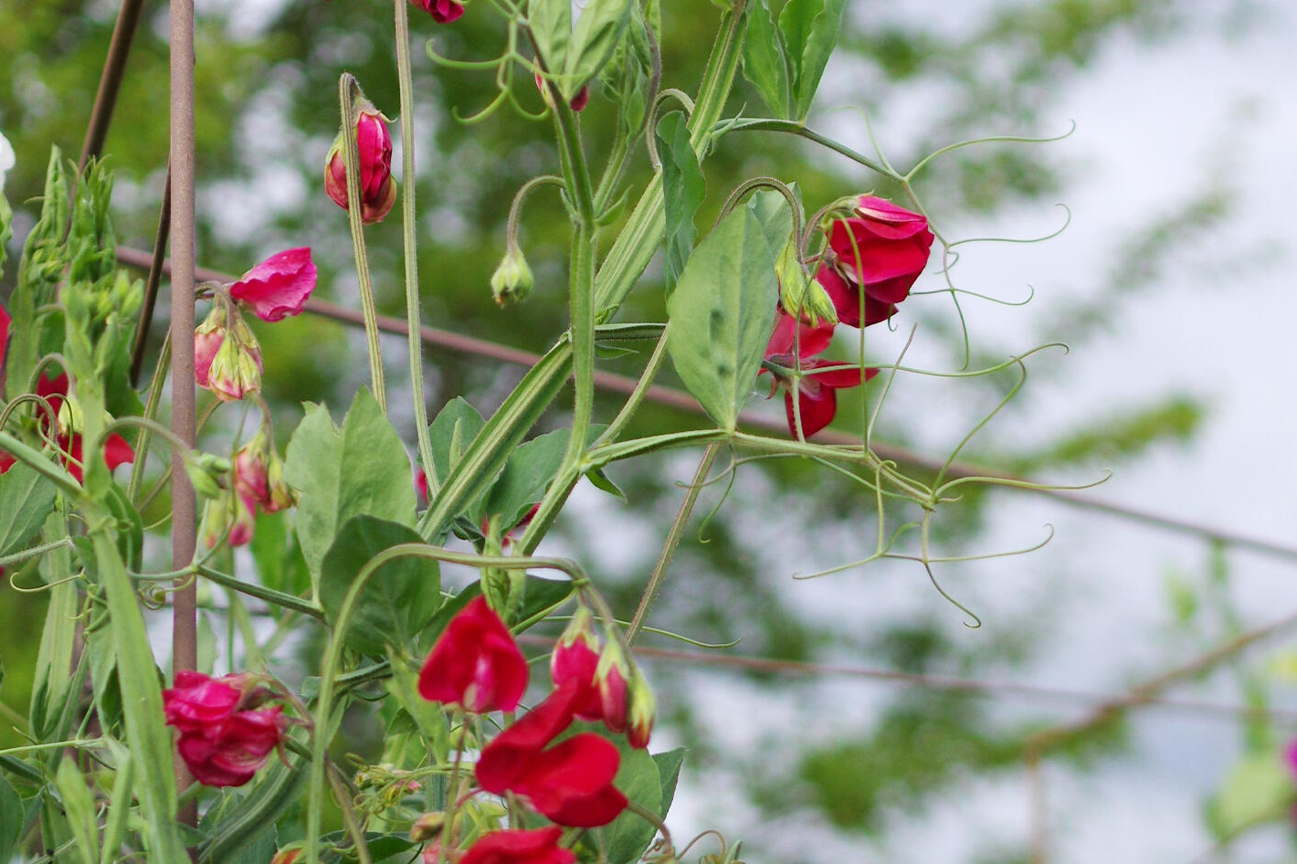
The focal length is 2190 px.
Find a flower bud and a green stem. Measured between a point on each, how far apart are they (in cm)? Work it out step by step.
Flower bud: pixel (367, 167), depth ≈ 67.6 cm
Green stem: pixel (356, 230), depth ≈ 65.9 cm
Offset across the image ≈ 2.2 cm
Depth offset = 67.6 - 65.9 = 1.7 cm
Total distance = sqrt(offset across the image^2 + depth offset^2) = sqrt(2.2^2 + 1.7^2) = 2.8 cm
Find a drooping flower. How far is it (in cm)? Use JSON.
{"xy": [554, 765], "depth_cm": 54.7}
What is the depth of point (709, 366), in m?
0.582
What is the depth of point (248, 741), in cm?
57.0
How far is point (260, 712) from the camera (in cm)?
57.4
